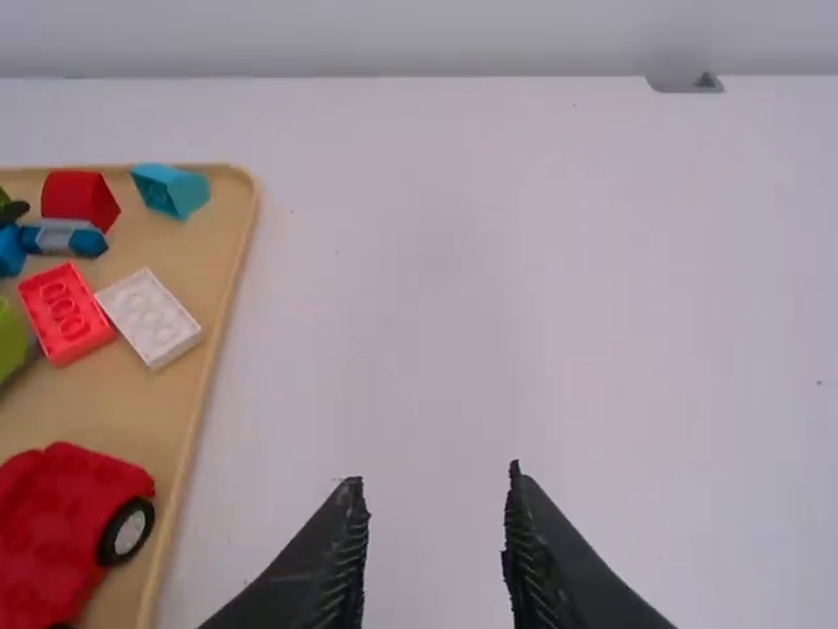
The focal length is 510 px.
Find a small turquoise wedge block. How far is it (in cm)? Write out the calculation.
Position in the image: (172, 190)
Endpoints: (162, 213), (174, 166)
Apparent size = sqrt((174 - 162)^2 + (213 - 166)^2) = 49 px
True size: about 3.3 cm
Distance from the camera = focal length * true size / apparent size = 510 * 3.3 / 49 = 34.3 cm
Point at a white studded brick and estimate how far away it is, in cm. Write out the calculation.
Position in the image: (151, 319)
Endpoints: (124, 336), (174, 296)
Apparent size = sqrt((174 - 124)^2 + (336 - 296)^2) = 64 px
True size: about 3.3 cm
Distance from the camera = focal length * true size / apparent size = 510 * 3.3 / 64 = 26.3 cm
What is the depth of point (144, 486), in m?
0.214
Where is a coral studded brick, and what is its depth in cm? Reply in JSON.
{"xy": [66, 313], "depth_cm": 27.8}
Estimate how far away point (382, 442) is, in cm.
25.1
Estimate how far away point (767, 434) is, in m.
0.255
